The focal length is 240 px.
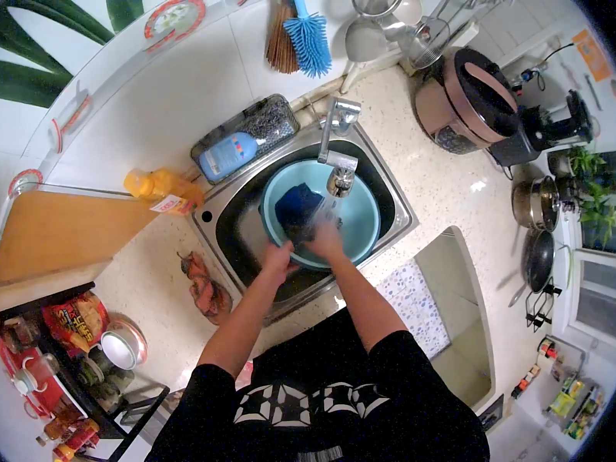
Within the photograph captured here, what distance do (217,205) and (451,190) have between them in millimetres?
727

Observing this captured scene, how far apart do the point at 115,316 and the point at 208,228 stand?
0.495 metres

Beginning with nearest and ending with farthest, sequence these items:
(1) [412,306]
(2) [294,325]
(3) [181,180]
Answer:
(3) [181,180], (2) [294,325], (1) [412,306]

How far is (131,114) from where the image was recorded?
0.805ft

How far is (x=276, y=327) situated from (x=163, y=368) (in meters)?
0.456

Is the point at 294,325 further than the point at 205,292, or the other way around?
the point at 294,325

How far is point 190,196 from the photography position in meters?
0.575

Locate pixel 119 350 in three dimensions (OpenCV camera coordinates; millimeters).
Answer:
(-584, 389, 502)

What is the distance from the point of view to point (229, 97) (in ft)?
1.275

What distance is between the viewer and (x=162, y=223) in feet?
1.935

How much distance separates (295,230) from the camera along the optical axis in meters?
0.731

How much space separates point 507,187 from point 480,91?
46.0 centimetres

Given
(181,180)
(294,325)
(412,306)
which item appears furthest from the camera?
(412,306)

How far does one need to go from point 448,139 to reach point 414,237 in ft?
1.000

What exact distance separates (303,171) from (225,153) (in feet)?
1.057

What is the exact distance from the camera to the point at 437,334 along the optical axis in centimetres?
149.7

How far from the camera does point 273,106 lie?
44.0 centimetres

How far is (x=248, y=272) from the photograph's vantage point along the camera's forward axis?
0.818 metres

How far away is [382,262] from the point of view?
2.159 feet

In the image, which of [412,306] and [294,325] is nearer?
[294,325]

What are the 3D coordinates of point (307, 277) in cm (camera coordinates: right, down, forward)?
(-0.1, 12.2, 61.6)

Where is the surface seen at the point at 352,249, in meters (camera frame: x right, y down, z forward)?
(0.135, 0.057, 0.722)

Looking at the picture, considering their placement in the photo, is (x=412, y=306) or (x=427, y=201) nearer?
(x=427, y=201)
